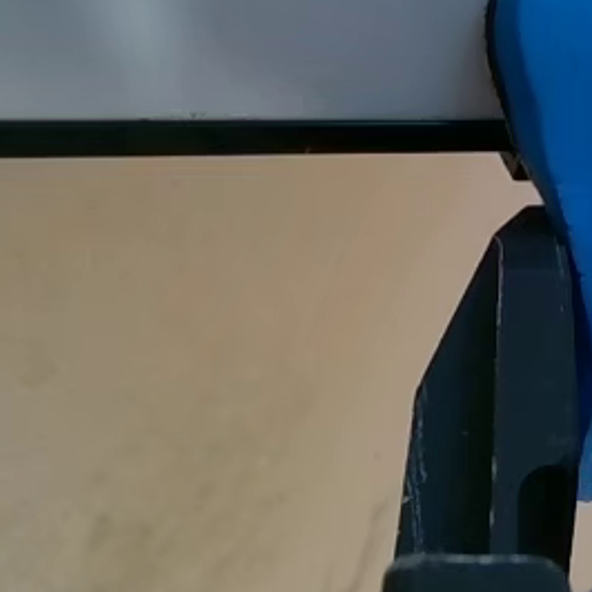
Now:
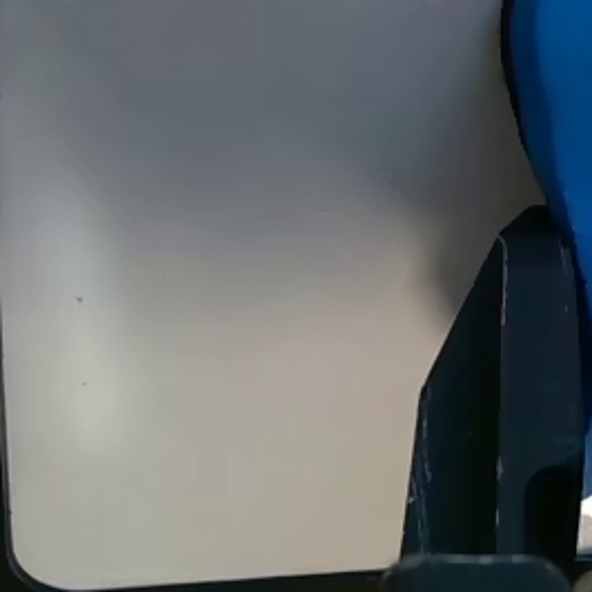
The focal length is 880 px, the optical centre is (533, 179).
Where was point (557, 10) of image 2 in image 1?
moved
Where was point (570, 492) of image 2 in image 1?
on the gripper
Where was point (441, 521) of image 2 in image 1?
on the gripper
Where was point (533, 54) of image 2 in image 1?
moved
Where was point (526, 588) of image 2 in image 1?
on the gripper
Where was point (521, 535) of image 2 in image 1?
on the gripper
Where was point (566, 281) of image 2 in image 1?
on the gripper
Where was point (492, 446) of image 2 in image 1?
on the gripper
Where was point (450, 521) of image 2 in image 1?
on the gripper
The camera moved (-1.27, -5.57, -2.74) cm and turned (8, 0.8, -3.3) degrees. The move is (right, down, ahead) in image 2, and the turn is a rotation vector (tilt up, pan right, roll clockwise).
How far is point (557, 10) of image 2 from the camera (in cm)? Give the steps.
Same point in image 1: it moved, so can't triangulate
Estimated depth ≈ 11.0 cm
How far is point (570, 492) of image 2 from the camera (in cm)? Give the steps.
Same point in image 1: it moves with the camera, so can't triangulate
Estimated depth ≈ 8.2 cm
